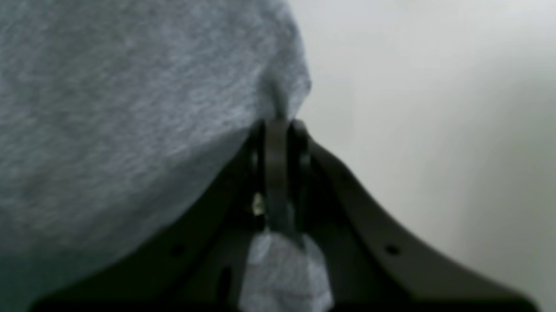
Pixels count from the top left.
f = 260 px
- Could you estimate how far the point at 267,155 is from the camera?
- about 0.097 meters
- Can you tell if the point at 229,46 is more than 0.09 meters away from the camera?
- yep
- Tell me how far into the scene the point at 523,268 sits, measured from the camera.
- about 0.143 meters
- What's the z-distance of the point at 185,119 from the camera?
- about 0.116 meters
